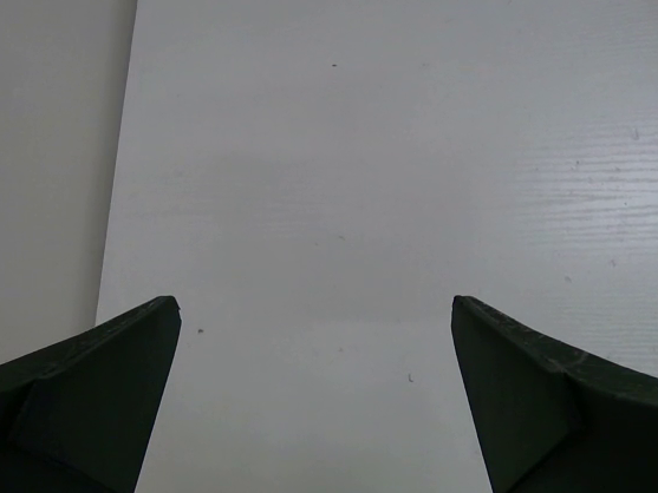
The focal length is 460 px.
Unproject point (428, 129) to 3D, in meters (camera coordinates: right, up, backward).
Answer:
(0.064, 0.076, -0.299)

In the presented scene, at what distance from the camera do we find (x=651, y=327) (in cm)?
24.0

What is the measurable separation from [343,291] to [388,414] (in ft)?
0.260

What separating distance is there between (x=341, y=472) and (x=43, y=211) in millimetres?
273

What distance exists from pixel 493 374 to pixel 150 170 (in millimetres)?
321

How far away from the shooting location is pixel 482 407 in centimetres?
12.0

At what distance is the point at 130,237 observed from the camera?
35.6 centimetres

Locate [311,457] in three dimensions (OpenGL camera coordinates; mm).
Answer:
(-11, -131, -282)

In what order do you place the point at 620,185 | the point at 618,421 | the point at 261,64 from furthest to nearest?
the point at 261,64
the point at 620,185
the point at 618,421

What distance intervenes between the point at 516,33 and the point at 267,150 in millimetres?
180

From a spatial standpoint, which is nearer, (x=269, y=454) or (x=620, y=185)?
(x=620, y=185)

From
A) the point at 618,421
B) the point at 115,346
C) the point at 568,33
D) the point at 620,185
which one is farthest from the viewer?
the point at 568,33

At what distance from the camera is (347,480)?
0.895ft

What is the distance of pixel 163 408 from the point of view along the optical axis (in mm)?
320

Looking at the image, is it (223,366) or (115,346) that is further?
(223,366)

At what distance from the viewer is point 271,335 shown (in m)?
0.305

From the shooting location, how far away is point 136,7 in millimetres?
405

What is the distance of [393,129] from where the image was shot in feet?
1.006

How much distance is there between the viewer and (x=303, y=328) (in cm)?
30.0

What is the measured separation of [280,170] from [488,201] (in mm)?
141

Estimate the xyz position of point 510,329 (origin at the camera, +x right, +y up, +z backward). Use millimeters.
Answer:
(43, -20, -108)

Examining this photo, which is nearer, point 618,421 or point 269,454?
point 618,421

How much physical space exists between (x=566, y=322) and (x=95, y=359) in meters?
0.239
